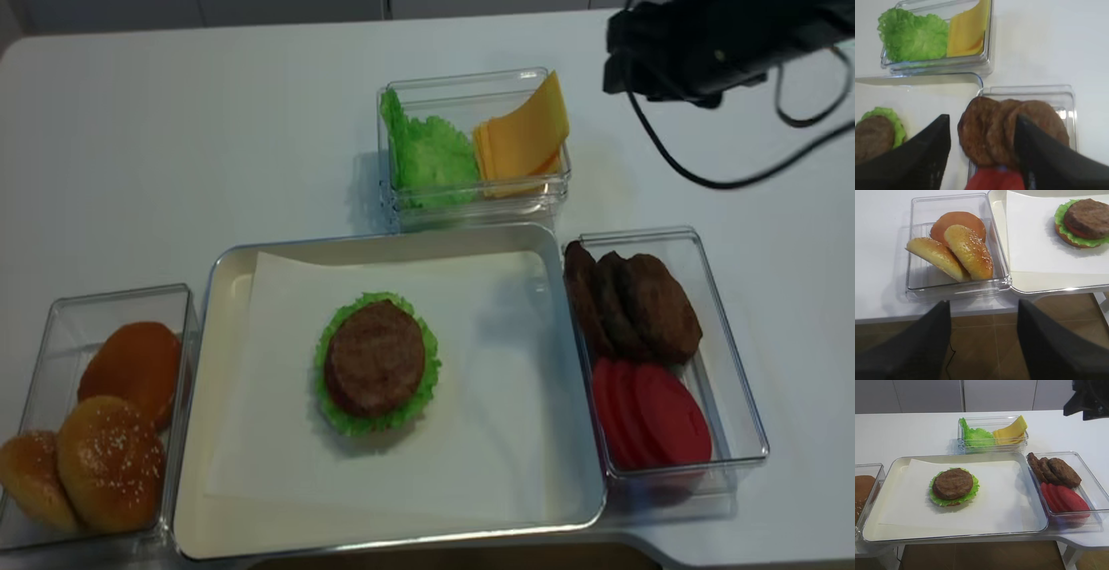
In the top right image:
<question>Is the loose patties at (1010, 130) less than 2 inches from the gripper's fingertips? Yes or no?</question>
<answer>no</answer>
